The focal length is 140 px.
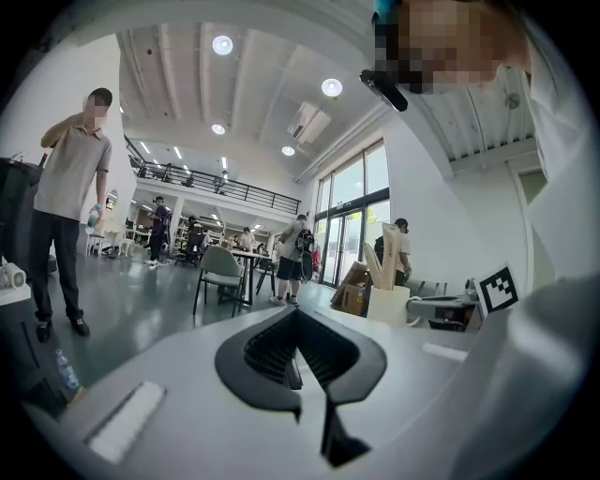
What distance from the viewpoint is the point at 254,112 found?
4515 mm

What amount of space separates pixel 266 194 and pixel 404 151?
574.3 cm

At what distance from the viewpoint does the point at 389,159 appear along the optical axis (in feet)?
9.366

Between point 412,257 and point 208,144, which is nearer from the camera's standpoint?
point 412,257

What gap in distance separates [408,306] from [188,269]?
444.9 centimetres

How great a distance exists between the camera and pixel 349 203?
4.363 m

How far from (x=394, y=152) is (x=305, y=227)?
2.929m

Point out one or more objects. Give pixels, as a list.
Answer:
- grey shirt (66, 188)

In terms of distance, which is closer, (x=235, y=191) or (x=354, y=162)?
(x=354, y=162)

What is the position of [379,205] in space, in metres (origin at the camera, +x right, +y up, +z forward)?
(2.172, 0.871, 3.426)

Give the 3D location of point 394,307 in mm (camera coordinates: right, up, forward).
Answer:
(185, -134, 225)

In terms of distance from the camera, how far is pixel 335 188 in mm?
5412

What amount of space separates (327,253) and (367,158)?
3529 millimetres

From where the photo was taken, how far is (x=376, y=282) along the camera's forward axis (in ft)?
0.892

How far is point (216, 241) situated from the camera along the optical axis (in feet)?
22.298

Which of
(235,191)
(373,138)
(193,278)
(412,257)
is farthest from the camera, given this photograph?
(235,191)

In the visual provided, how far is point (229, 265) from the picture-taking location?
1.299 m

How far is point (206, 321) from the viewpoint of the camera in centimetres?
125.3
